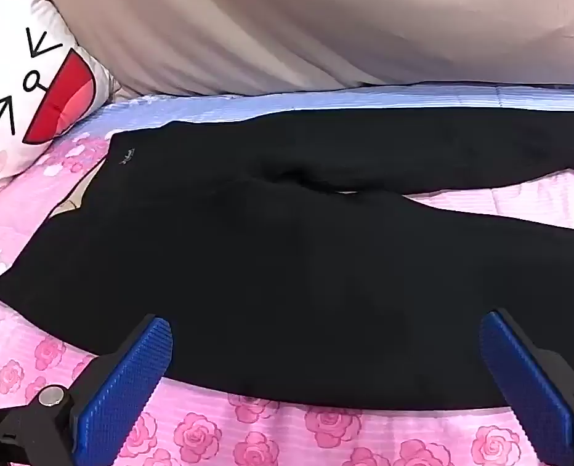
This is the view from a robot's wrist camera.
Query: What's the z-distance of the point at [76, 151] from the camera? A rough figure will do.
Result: Around 57 centimeters.
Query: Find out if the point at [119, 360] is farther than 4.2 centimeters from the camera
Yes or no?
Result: yes
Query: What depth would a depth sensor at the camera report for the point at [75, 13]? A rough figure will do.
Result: Looks like 53 centimeters.
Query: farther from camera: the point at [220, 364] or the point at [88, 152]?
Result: That's the point at [88, 152].
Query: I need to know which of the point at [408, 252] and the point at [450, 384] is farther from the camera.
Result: The point at [408, 252], by depth.
